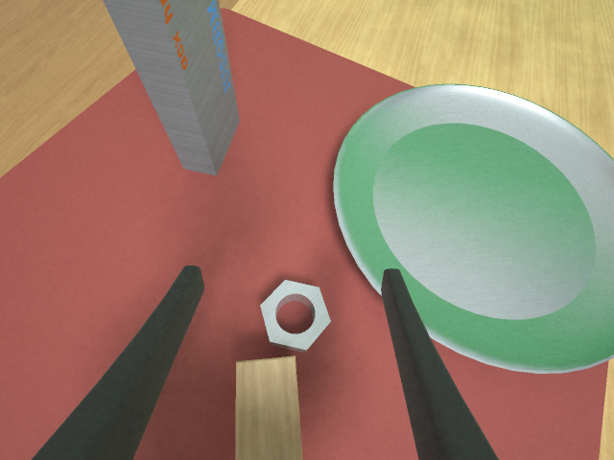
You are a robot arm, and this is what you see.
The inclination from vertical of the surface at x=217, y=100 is 0°.
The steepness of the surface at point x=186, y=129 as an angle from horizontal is 90°.
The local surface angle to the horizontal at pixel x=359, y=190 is 20°.
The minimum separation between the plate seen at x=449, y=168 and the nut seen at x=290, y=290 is 2.6 cm.
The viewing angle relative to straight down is 26°.
